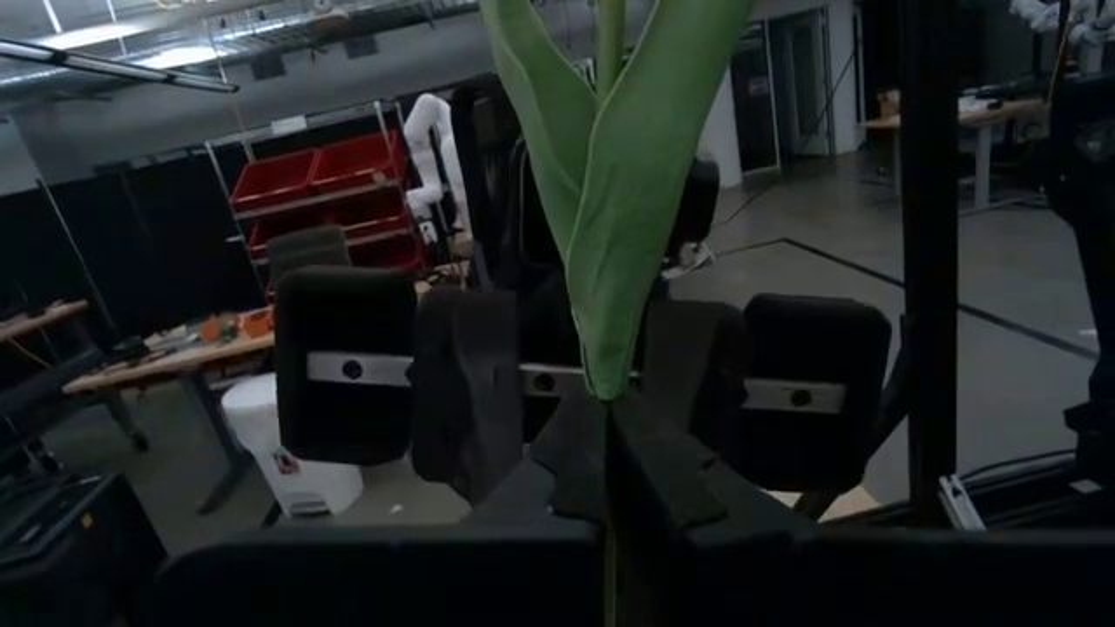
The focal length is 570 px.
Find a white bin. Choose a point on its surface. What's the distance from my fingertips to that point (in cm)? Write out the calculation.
Where the fingertips would meet: at (613, 417), depth ≈ 11.0 cm
White bin: at (316, 486), depth ≈ 240.7 cm
Forward = object depth − fingertip depth = 240.7 − 11.0 = 229.7 cm
Right of the fingertips ≈ -106.0 cm
Down from the fingertips ≈ 70.0 cm
Total distance = √(forward² + right² + down²) = √(229.7² + (-106.0)² + 70.0²) = 262.5 cm
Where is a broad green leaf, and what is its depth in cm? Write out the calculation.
Location: (655, 107)
Edges: (587, 170), (678, 200)
Size in pixels = √((678 − 587)² + (200 − 170)²) = 96 px
Actual size ≈ 1.7 cm
Distance from the camera = focal length × actual size ÷ size in pixels = 570 × 1.7 ÷ 96 = 10.1 cm
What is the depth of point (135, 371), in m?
2.459
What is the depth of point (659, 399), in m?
0.146
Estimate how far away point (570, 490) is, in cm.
6.6
